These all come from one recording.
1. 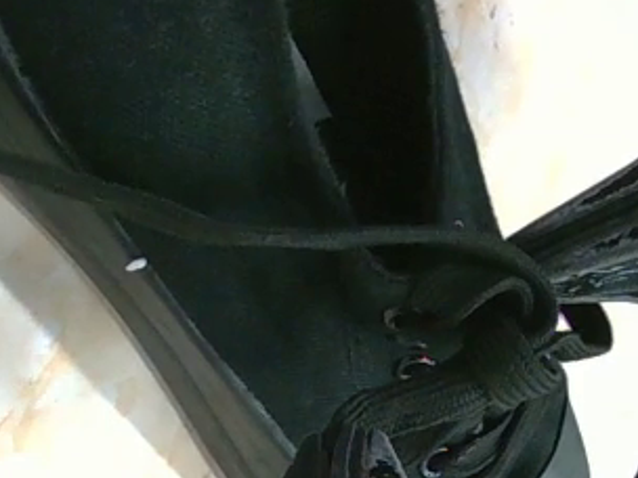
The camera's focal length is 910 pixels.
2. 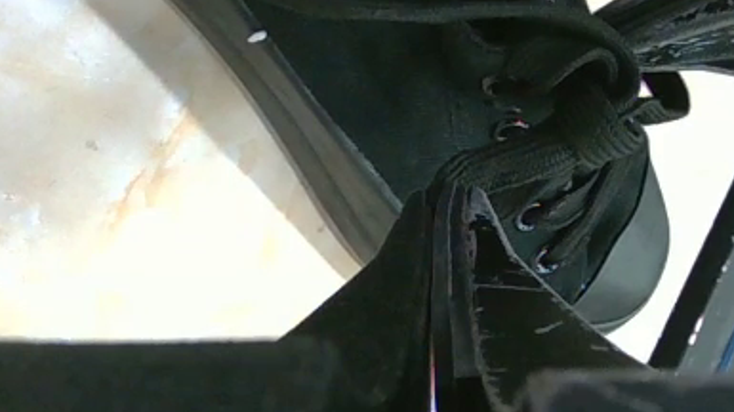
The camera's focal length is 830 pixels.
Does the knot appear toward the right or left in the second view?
Right
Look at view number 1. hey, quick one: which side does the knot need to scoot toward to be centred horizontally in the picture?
Left
